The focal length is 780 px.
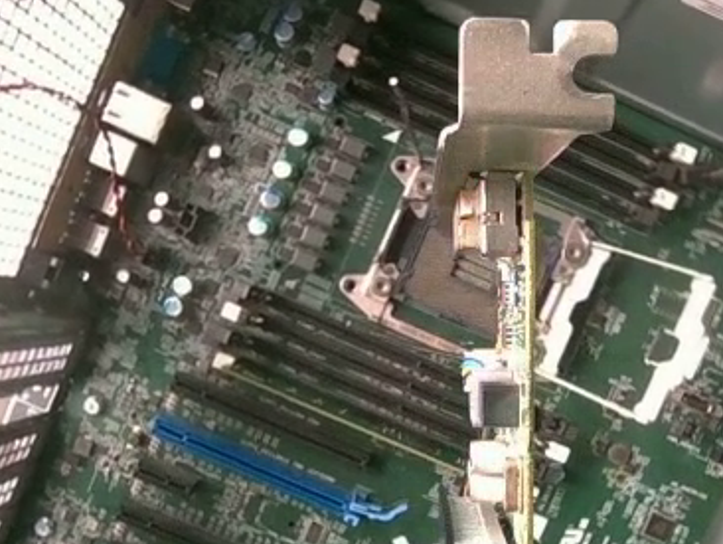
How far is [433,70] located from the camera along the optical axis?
0.34m

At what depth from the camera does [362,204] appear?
13.45 inches

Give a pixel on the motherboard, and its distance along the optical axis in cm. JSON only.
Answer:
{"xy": [265, 359], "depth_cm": 33.8}

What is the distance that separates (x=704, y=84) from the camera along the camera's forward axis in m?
0.28

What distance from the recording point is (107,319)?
349mm

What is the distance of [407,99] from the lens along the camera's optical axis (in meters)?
0.34

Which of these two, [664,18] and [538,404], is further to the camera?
[538,404]

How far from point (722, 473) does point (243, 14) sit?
28.9cm

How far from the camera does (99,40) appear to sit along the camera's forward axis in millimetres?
307

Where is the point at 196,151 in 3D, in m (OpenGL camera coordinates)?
(-0.070, 0.051, -0.348)

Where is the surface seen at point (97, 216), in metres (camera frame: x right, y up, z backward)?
(-0.109, 0.022, -0.339)

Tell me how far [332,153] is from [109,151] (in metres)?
0.09

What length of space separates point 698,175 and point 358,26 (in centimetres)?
15.4

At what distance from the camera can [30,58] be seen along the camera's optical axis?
27.1 centimetres

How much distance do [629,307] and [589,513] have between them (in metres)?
0.09

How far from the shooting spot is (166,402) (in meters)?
0.34

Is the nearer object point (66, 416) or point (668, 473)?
point (668, 473)

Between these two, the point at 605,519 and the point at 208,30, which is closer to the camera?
the point at 605,519
